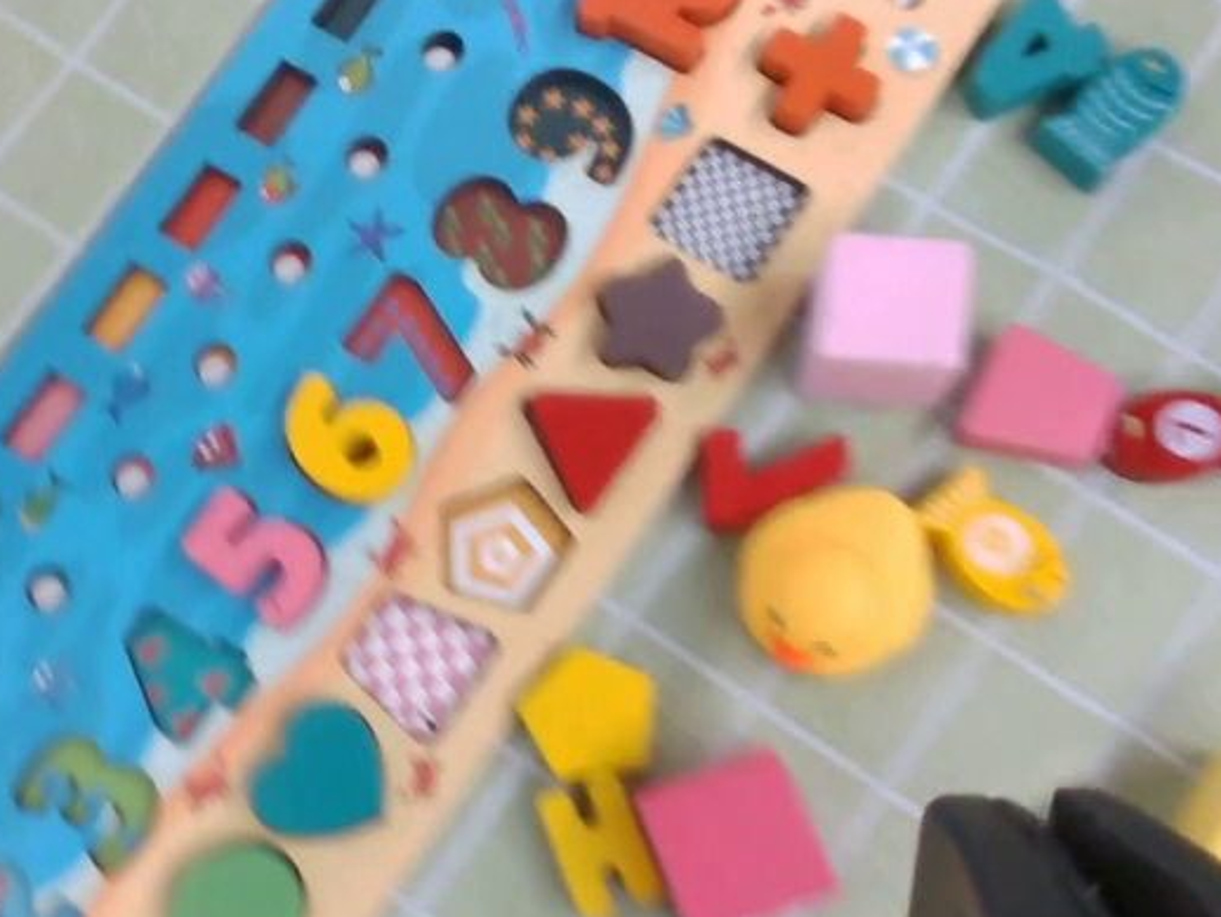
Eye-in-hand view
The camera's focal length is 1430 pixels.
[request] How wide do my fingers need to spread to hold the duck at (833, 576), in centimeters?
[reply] 5
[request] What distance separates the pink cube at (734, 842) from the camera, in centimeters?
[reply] 34
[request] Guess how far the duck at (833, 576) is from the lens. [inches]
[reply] 14
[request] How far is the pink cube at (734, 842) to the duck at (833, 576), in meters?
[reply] 0.07
